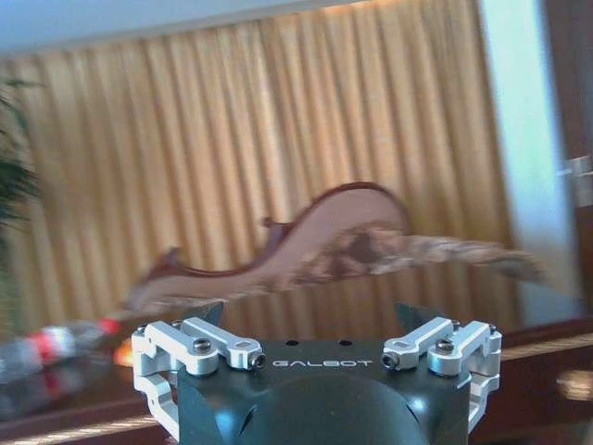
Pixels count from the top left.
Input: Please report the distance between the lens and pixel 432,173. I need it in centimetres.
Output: around 263.7 centimetres
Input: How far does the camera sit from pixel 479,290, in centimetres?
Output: around 66.6 centimetres
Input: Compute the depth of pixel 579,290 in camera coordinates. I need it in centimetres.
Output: around 174.1 centimetres
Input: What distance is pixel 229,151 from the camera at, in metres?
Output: around 2.560 metres
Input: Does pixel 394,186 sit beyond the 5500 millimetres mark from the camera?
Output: nope
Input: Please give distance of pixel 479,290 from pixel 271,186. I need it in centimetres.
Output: around 199.8 centimetres
